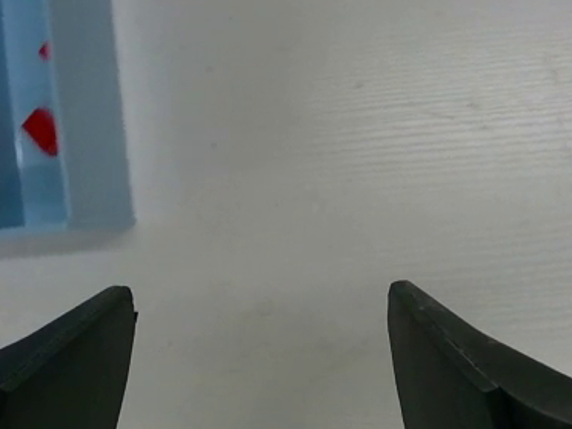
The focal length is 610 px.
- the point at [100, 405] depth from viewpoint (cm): 12
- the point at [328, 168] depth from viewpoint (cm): 33
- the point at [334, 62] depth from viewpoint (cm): 33
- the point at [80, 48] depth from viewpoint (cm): 31
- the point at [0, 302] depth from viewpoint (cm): 37
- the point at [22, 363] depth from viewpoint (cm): 9
